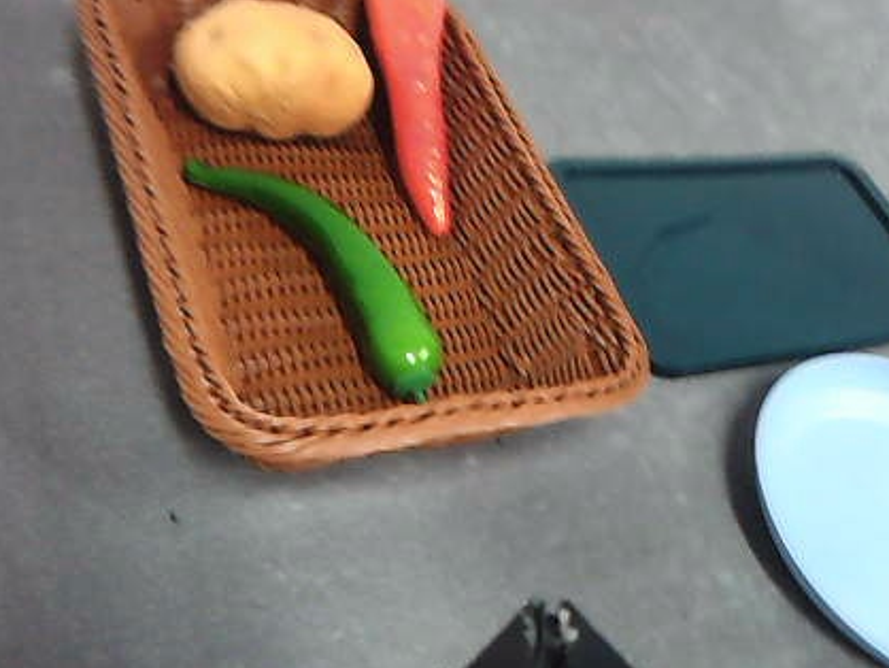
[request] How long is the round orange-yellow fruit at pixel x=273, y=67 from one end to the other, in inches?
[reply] Around 3.5 in long.
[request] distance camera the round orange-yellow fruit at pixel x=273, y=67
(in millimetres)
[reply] 450 mm or so.
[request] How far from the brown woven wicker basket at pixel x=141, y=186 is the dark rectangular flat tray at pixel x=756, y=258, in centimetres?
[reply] ~36.1 cm
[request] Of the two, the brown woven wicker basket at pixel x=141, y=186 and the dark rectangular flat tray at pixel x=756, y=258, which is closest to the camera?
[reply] The brown woven wicker basket is closer.
